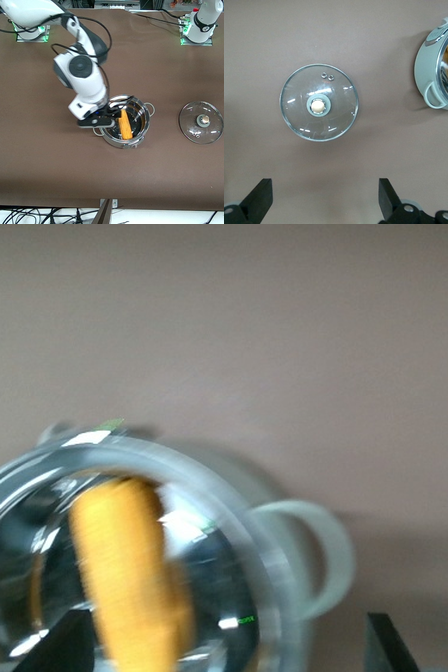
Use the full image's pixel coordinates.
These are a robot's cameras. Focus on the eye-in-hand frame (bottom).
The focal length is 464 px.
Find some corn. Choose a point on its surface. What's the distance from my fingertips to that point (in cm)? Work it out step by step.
Where the fingertips would meet: at (232, 623), depth: about 16.4 cm
Corn: at (123, 585), depth: about 29.7 cm
Forward = object depth - fingertip depth = 29.7 - 16.4 = 13.3 cm
Right of the fingertips: about -7.9 cm
Down from the fingertips: about 2.4 cm
Total distance = sqrt(forward^2 + right^2 + down^2) = sqrt(13.3^2 + (-7.9)^2 + 2.4^2) = 15.7 cm
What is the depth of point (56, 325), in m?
0.421
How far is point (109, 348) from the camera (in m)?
0.414
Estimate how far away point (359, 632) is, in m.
0.381
